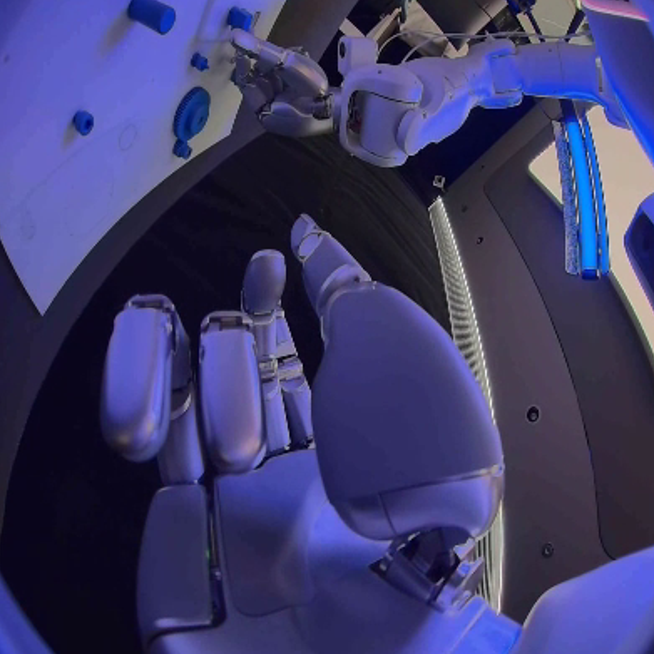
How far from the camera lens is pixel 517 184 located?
1505mm

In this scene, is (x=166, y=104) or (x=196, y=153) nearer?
(x=166, y=104)

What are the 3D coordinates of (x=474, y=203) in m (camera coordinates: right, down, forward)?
(1.603, -1.066, 1.992)

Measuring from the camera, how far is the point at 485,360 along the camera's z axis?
133.6cm

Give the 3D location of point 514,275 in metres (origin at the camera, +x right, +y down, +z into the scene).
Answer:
(1.415, -0.301, 1.333)

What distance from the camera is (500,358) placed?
1.235 metres

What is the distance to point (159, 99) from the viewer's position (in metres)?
0.147

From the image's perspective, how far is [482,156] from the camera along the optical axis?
208.7 centimetres

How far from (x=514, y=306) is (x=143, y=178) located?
188.2cm

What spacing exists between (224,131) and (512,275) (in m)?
1.895

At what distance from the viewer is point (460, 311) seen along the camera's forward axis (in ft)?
5.584

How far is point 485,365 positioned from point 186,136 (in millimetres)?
1744

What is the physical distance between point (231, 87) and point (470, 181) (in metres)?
2.890

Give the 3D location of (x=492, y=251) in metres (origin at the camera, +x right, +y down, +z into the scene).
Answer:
(1.435, -0.511, 1.595)

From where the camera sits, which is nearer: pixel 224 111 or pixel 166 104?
pixel 166 104

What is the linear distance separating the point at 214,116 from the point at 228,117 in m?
0.051

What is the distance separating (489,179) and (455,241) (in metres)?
0.738

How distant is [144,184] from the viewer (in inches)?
8.25

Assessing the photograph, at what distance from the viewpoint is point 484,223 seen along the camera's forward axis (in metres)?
1.778

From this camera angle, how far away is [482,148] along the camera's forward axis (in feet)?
6.768
